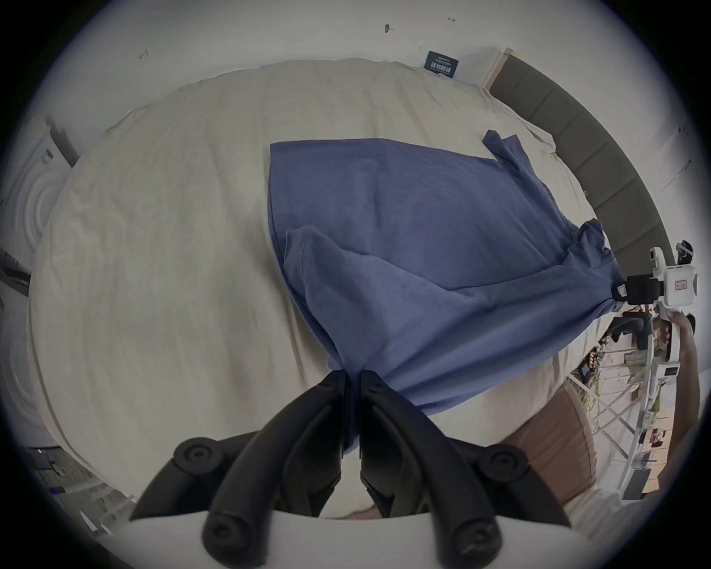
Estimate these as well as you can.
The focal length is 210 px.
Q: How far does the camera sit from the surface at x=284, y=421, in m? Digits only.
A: 0.062
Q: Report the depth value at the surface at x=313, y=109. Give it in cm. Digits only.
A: 29.3
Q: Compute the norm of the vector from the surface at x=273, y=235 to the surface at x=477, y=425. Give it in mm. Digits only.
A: 334
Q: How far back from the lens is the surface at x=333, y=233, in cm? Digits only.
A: 21.6
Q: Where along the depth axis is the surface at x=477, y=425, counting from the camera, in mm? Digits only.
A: 200
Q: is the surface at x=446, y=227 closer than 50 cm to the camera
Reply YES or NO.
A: YES
